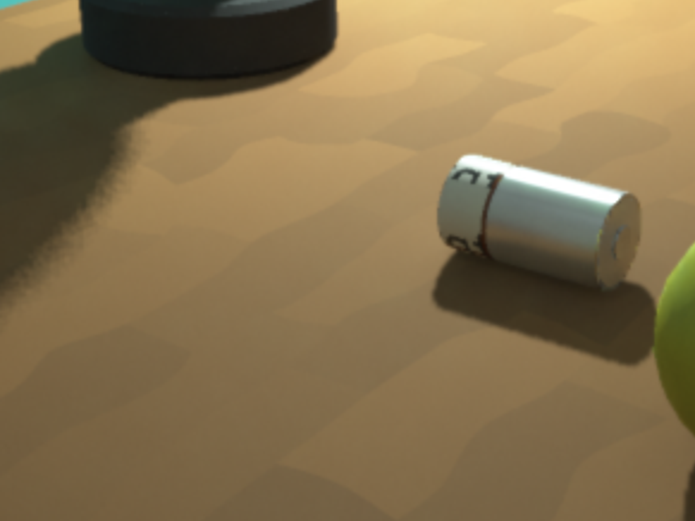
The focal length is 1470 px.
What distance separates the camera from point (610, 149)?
1.948 feet

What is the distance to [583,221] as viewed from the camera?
463mm

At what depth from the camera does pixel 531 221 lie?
18.63 inches

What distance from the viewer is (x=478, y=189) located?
48.6 centimetres

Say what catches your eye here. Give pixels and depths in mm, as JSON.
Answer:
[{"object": "battery", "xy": [540, 221], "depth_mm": 471}]

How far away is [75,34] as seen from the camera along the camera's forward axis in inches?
29.66
